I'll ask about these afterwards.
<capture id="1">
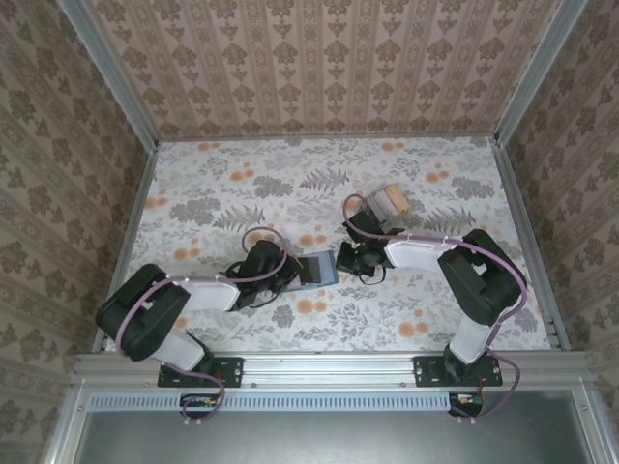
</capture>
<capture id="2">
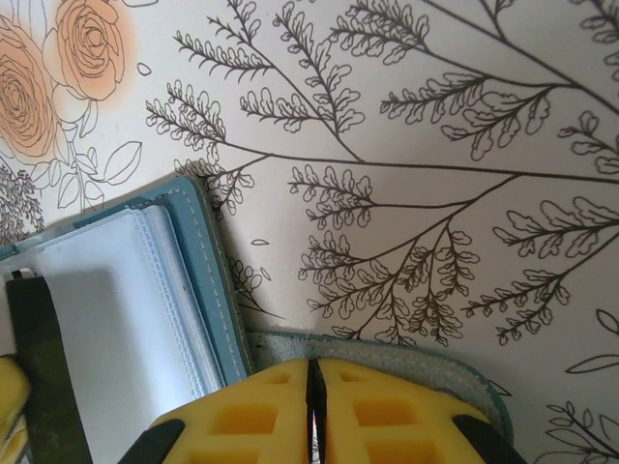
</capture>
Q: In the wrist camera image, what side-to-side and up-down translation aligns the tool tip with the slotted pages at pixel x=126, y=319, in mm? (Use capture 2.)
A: left 55, up 3
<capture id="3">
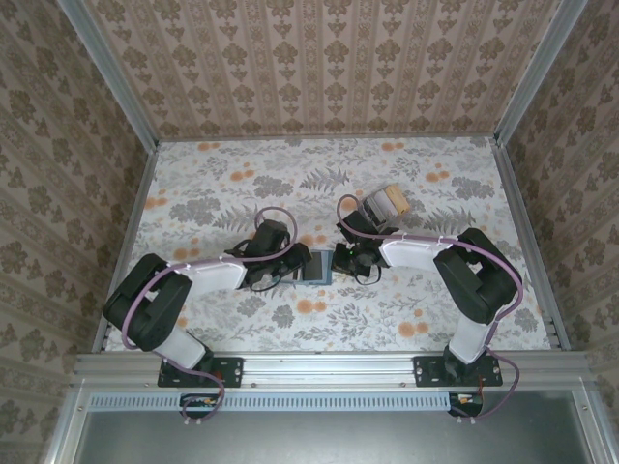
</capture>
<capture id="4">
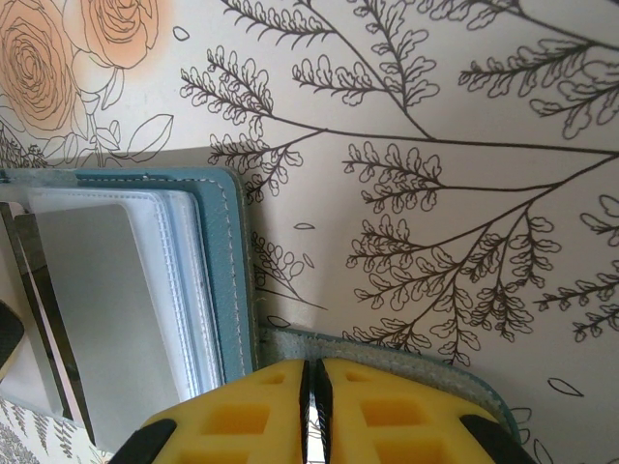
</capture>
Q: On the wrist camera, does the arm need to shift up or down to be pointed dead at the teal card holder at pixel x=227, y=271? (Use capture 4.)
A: up
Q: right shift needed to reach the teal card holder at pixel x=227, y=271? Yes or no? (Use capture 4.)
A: No.
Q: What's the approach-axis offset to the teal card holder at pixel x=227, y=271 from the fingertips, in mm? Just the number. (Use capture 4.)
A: 7
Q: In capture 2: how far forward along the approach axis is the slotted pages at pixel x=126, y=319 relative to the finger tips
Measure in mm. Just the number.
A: 19
